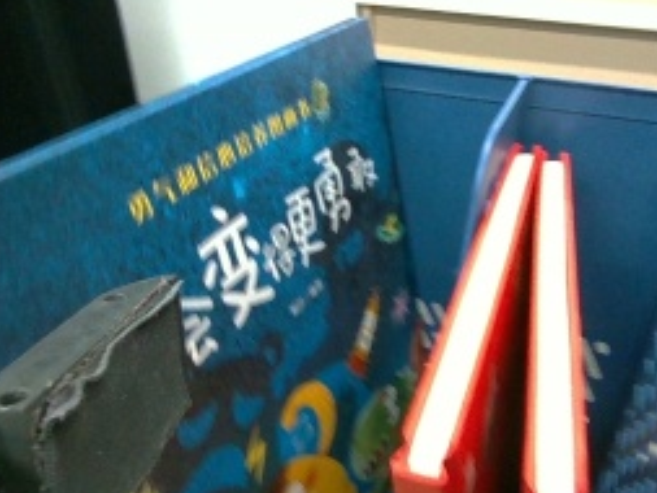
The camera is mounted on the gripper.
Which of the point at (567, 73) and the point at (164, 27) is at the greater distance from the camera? point at (164, 27)
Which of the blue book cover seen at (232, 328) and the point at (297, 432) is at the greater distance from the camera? point at (297, 432)
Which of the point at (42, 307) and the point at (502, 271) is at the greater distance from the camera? point at (502, 271)
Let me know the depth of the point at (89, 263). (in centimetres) 14.7
